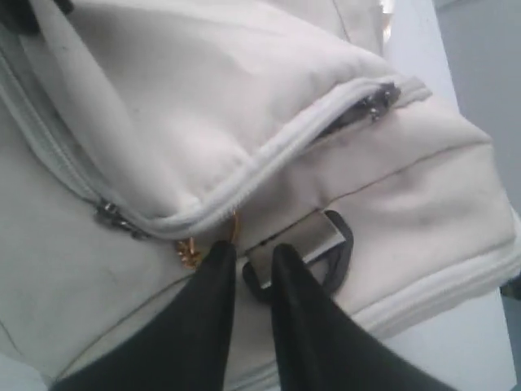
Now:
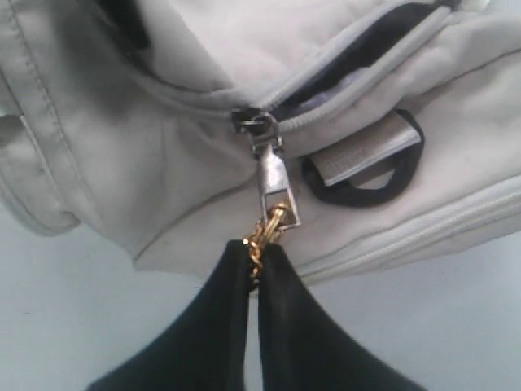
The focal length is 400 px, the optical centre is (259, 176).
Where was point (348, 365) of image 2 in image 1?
on the gripper
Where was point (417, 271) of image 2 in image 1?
hidden
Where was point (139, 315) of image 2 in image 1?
out of view
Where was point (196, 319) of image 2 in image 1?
on the gripper
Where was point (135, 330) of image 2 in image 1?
out of view
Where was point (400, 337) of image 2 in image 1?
out of view
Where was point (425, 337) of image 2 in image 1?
out of view
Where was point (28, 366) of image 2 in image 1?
out of view
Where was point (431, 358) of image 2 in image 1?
out of view
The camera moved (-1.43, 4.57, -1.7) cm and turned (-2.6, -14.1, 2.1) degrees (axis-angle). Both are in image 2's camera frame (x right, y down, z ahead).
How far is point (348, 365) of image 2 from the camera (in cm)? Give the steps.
Same point in image 1: it moves with the camera, so can't triangulate
Depth by eye ~ 6.5 cm
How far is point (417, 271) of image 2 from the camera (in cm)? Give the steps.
Same point in image 1: hidden, so can't triangulate
Depth by eye ~ 35.6 cm
